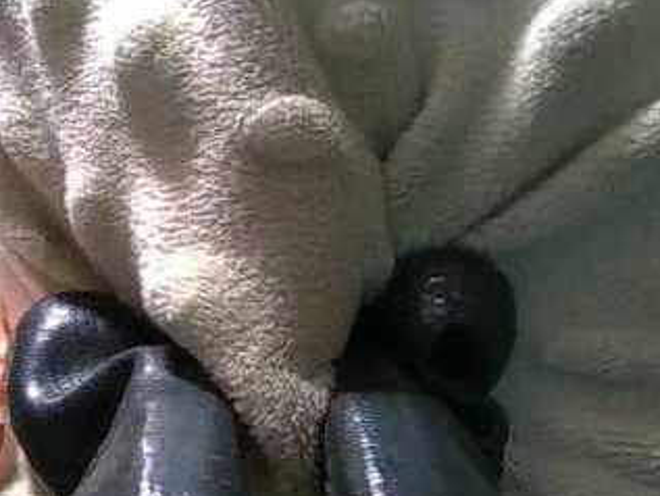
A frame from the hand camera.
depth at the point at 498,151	9.7 centimetres
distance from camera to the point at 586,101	9.6 centimetres
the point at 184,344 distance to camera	8.4 centimetres
